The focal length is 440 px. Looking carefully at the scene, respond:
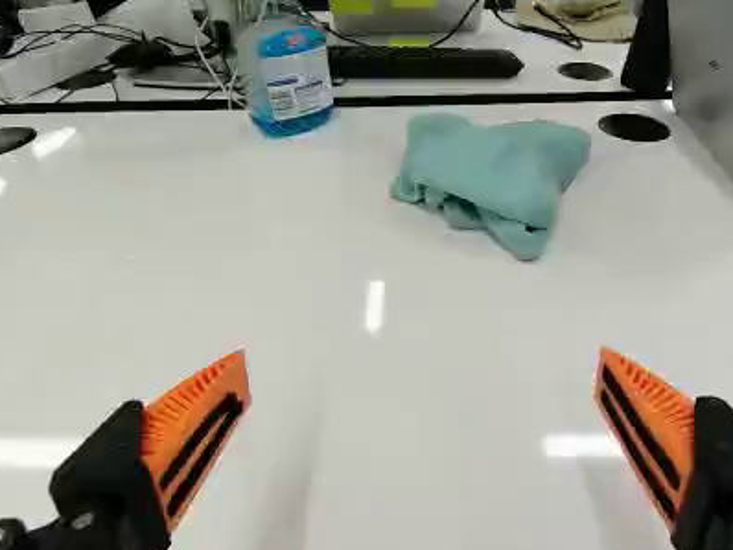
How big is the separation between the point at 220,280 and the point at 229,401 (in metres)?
0.211

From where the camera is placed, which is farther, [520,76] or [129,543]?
[520,76]

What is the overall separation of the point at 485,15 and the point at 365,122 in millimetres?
656

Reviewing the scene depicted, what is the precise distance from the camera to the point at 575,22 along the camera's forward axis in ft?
2.903

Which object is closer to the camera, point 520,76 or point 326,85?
point 326,85

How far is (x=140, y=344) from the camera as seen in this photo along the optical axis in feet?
1.070

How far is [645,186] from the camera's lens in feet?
1.433

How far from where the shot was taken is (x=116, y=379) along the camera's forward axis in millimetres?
304

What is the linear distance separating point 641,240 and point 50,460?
1.493 ft

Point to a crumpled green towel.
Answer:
[494, 177]

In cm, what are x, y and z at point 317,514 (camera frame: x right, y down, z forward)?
(-2.4, 12.0, 22.7)

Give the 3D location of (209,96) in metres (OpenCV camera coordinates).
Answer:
(-0.236, -0.272, 0.692)

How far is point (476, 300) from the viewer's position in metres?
0.329

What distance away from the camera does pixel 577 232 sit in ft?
1.262

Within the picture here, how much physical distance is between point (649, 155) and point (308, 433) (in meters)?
0.491

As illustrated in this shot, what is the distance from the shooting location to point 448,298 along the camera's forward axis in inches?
13.13

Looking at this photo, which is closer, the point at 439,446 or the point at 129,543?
the point at 129,543

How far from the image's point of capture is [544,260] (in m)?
0.359

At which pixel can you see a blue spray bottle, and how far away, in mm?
[286, 68], 533 mm
